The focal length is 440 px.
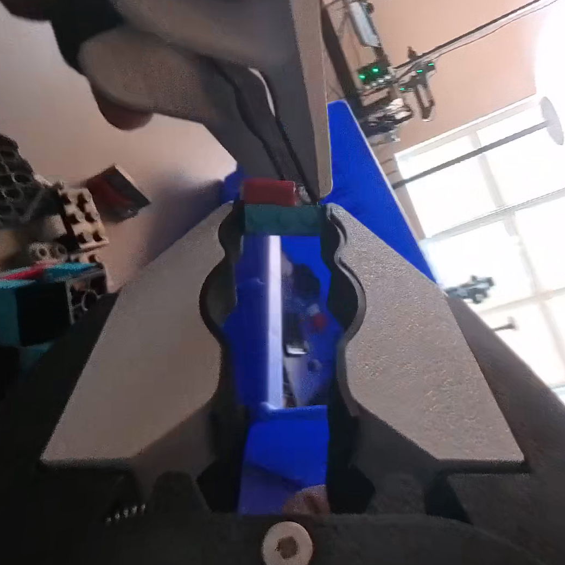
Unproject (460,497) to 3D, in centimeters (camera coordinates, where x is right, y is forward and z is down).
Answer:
(2.5, 6.2, 2.9)

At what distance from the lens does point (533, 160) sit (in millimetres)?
3506

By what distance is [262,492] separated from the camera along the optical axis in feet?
0.782

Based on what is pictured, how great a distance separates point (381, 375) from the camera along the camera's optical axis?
3.09 inches

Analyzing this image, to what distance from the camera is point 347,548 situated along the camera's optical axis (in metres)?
0.053

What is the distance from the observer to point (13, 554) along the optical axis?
0.184ft

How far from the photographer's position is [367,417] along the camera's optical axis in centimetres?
7.2

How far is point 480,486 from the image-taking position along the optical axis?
0.064 m

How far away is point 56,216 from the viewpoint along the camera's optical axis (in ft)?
0.574

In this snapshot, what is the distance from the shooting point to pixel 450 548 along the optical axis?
5.3cm
